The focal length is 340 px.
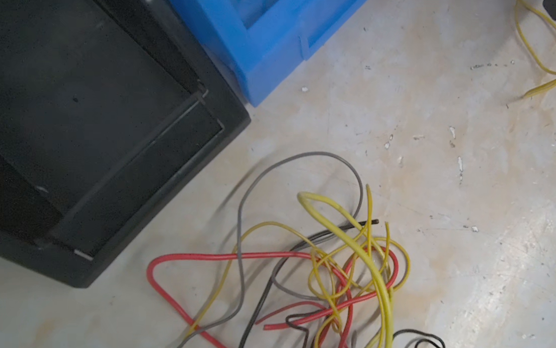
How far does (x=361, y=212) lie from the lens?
20.8 cm

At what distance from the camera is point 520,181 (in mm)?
204

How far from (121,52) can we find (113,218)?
0.346ft

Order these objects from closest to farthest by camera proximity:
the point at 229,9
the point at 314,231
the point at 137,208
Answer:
the point at 229,9 → the point at 137,208 → the point at 314,231

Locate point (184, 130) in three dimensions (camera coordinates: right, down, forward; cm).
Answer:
(-4.3, -1.8, 18.7)

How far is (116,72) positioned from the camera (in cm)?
24.0

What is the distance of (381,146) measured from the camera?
0.22 meters

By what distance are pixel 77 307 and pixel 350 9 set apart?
22.4 centimetres

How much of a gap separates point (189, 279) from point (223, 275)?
19mm

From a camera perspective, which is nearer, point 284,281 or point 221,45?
point 221,45

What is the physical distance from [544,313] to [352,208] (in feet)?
0.47

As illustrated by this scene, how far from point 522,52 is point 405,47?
87 millimetres

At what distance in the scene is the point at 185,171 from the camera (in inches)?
7.48

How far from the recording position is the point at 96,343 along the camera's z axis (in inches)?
8.00

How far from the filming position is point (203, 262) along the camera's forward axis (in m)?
0.21

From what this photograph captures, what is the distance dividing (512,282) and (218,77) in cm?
20.8

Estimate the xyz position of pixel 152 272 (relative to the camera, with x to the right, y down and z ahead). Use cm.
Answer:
(-7.0, 5.5, 21.0)

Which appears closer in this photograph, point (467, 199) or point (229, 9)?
point (229, 9)

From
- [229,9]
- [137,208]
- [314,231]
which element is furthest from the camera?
[314,231]

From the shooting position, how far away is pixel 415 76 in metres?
0.23

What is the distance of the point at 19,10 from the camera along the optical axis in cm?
25.2

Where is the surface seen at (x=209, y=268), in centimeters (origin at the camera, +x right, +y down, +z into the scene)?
(-3.9, 5.4, 20.8)
